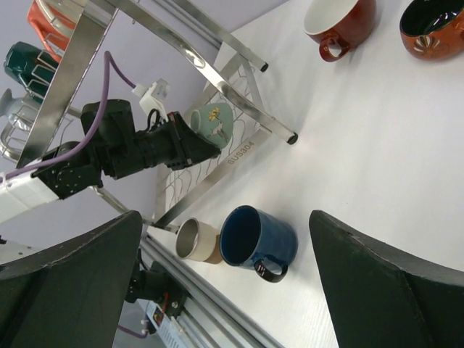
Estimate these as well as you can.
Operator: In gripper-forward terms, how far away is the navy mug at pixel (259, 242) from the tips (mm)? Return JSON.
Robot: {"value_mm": 93}
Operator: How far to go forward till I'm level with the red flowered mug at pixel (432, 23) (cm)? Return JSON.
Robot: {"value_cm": 31}
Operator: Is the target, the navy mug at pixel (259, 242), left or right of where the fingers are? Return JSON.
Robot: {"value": "right"}
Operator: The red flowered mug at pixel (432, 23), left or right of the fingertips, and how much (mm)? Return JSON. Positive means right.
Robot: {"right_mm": 265}
